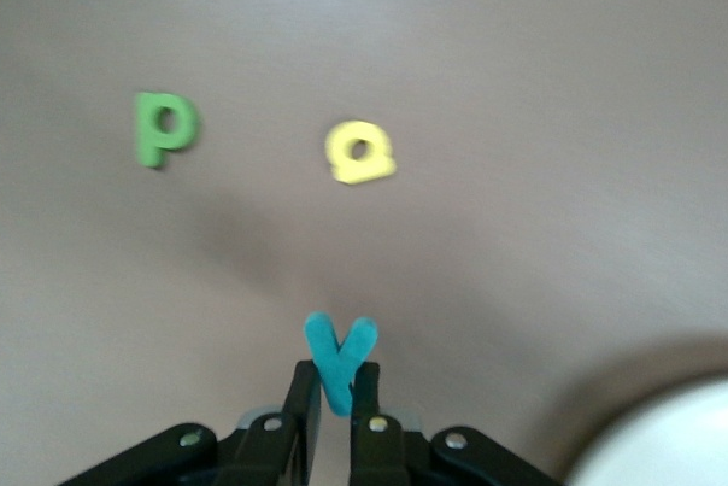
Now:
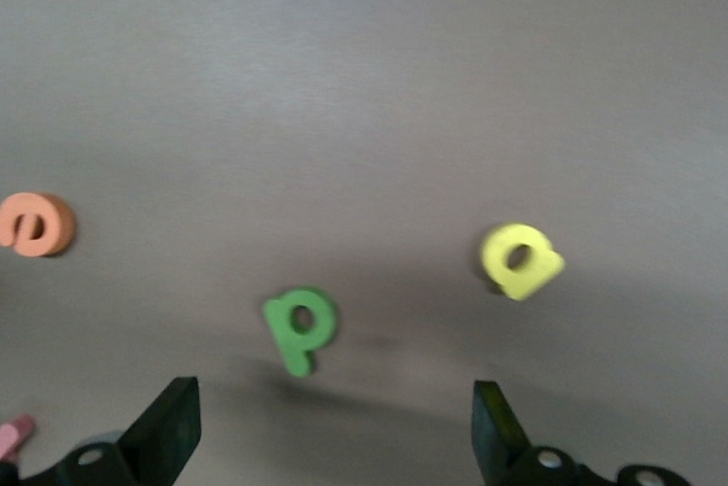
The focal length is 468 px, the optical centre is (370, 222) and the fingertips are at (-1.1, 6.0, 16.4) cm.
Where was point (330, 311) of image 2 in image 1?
[193, 123]
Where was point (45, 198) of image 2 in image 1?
out of view
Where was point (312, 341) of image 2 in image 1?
[167, 141]
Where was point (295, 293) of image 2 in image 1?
[169, 96]
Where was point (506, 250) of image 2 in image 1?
[350, 141]
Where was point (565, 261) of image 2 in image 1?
[395, 167]
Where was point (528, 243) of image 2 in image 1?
[370, 141]
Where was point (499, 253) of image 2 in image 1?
[343, 142]
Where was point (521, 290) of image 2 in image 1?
[350, 175]
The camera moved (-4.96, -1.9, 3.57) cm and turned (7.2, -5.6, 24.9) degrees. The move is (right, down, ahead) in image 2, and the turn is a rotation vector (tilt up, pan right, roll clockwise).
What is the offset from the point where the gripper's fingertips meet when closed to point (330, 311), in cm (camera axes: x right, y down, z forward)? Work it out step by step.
Same point in image 1: (193, 123)
Lens distortion: small
With the camera's turn undone = (193, 123) rotated by (-7.2, 5.6, -24.9) degrees = (232, 254)
Parallax in x = 232 − 330 = -98 px
Pixels from centre = 232 − 370 = -138 px
Depth = (focal length × move right − pixels from centre × move ahead) / parallax = (468 × (-4.96) − (-138) × 3.57) / (-98) = (-2321.28 − (-492.66)) / (-98) = -1828.62 / (-98) = 18.7 cm
Right of the camera = (x − centre x) × depth / focal length = (330 − 370) × 18.7 / 468 = -1.6 cm
Down from the camera = (y − centre y) × depth / focal length = (311 − 222) × 18.7 / 468 = 3.6 cm
Offset = (right, down, depth) − fingertips = (-1.6, 3.6, 18.7) − (-1.1, 6.0, 16.4) = (-0.5, -2.4, 2.3) cm
Is that point where the fingertips would close? no
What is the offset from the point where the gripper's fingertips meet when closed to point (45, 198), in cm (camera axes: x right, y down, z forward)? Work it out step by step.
Same point in image 1: out of view, so can't triangulate
Depth ≈ 18.0 cm
Right of the camera ≈ -12.7 cm
Down from the camera ≈ -0.9 cm
Offset = (right, down, depth) − fingertips = (-12.7, -0.9, 18.0) − (-1.1, 6.0, 16.4) = (-11.6, -6.9, 1.6) cm
Is that point where the fingertips would close? no
